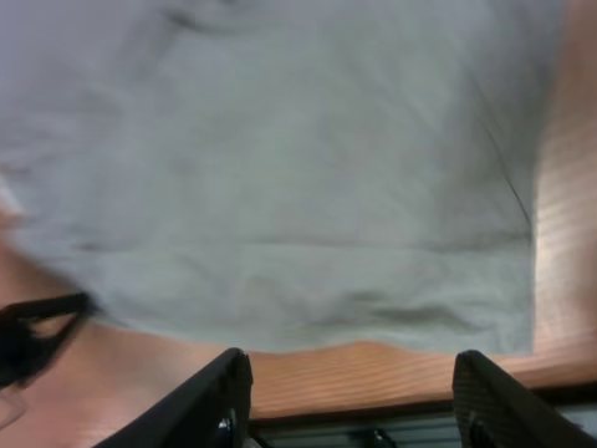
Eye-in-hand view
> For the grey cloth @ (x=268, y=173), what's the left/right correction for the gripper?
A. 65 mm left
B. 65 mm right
A. 65 mm left
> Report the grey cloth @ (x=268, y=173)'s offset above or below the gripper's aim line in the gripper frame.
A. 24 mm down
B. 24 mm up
A. 24 mm down
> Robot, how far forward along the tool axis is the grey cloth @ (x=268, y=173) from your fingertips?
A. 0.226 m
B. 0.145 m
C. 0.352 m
A. 0.226 m
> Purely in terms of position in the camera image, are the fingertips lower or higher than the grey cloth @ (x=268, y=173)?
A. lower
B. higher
A. lower
